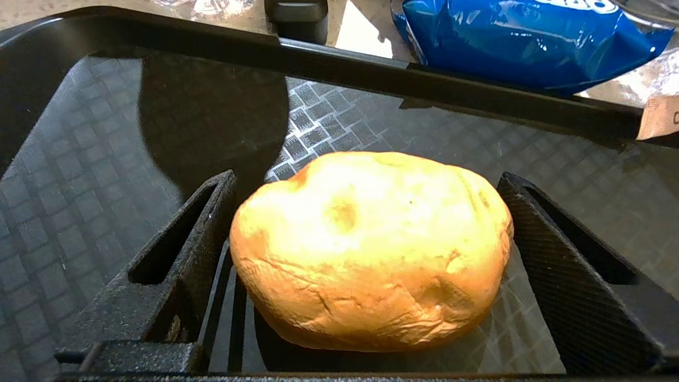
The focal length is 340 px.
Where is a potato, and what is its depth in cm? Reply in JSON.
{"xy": [371, 249], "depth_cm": 8.6}
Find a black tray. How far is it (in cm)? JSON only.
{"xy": [106, 175], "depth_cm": 14.4}
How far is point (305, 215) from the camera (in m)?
0.088
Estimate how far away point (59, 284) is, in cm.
12.6
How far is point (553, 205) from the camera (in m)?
0.098
